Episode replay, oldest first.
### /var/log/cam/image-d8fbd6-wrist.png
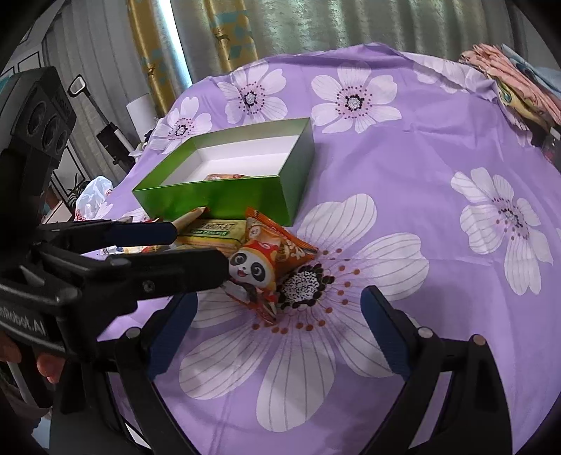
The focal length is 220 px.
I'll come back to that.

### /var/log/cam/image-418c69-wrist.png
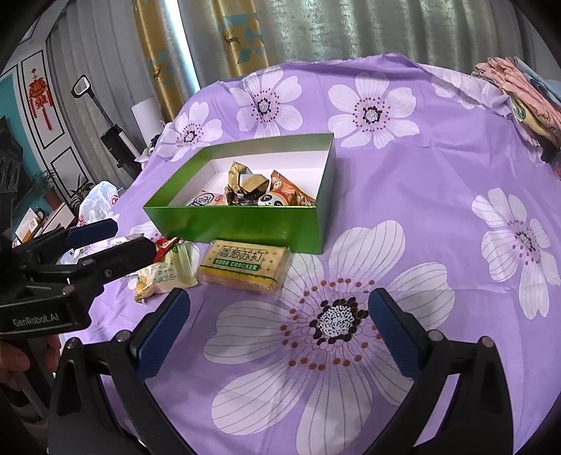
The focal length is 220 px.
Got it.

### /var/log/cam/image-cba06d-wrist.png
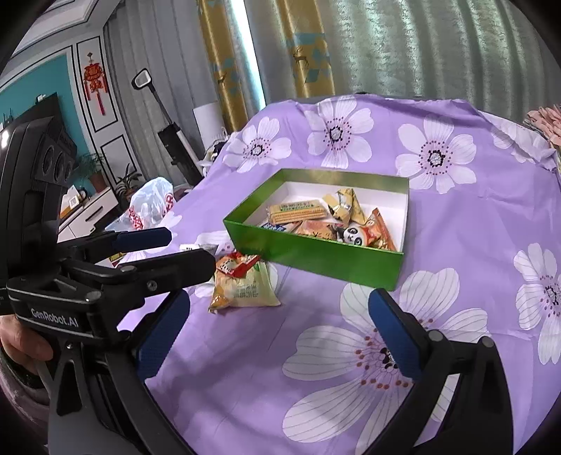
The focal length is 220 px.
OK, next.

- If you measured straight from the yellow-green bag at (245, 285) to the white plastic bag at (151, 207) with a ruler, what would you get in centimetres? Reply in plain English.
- The yellow-green bag at (245, 285) and the white plastic bag at (151, 207) are 70.1 centimeters apart.
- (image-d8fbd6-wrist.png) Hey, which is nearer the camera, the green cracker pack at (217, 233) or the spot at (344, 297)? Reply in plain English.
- Of the green cracker pack at (217, 233) and the spot at (344, 297), the lower depth value goes to the spot at (344, 297).
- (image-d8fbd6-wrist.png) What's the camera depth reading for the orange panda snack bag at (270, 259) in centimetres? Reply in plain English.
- The camera is separated from the orange panda snack bag at (270, 259) by 16.2 centimeters.
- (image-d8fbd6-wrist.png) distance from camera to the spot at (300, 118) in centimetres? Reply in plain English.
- Along the camera's viewing axis, the spot at (300, 118) is 32.4 centimeters out.
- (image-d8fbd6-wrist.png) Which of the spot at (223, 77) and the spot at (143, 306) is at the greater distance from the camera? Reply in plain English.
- Of the spot at (223, 77) and the spot at (143, 306), the one with the larger depth is the spot at (223, 77).
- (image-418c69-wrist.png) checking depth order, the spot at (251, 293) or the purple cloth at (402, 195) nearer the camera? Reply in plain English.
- Looking at the spot at (251, 293) and the purple cloth at (402, 195), the camera sits closer to the spot at (251, 293).
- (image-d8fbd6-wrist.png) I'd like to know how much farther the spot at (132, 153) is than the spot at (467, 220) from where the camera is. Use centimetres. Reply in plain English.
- The spot at (132, 153) is more remote from the camera than the spot at (467, 220) by 44.2 centimeters.
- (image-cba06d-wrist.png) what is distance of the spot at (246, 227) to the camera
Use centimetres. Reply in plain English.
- The scene depth at the spot at (246, 227) is 29.7 centimeters.
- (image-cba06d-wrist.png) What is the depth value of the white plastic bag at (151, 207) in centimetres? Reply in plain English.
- The distance between the lens and the white plastic bag at (151, 207) is 75.3 centimeters.
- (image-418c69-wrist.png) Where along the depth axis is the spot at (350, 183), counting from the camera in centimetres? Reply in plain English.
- The camera sees the spot at (350, 183) at a depth of 31.1 centimeters.
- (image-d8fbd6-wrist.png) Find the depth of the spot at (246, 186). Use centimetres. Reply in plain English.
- Looking through the camera, the spot at (246, 186) is about 21.5 centimeters away.
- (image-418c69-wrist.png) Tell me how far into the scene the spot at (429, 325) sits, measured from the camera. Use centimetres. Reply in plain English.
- Judging by eye, the spot at (429, 325) is 14.6 centimeters from the camera.
